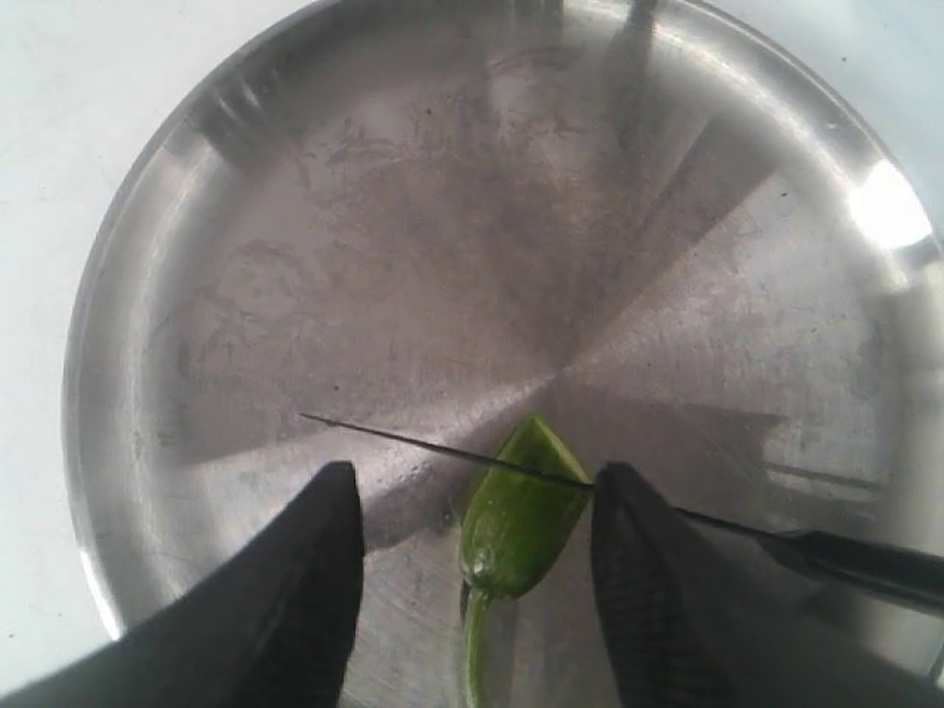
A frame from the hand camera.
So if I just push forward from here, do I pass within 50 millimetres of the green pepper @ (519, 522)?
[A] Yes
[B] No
[A]
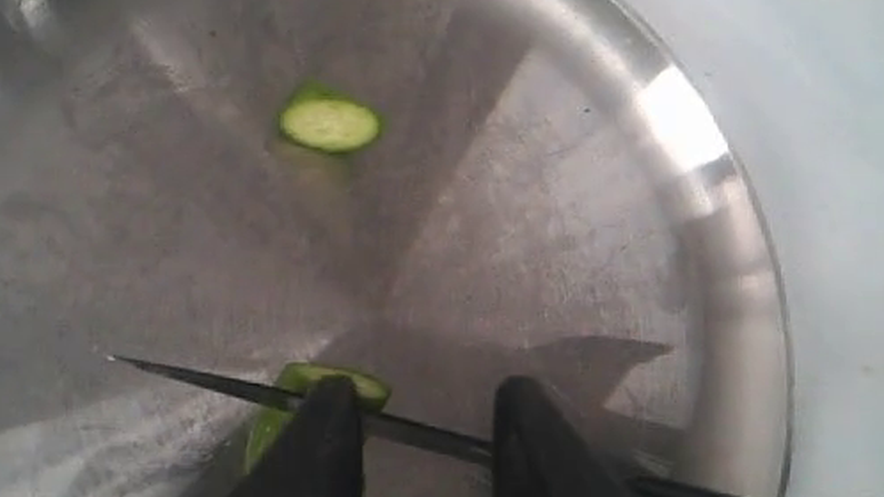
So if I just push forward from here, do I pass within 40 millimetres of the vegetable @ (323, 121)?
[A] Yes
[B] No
[A]
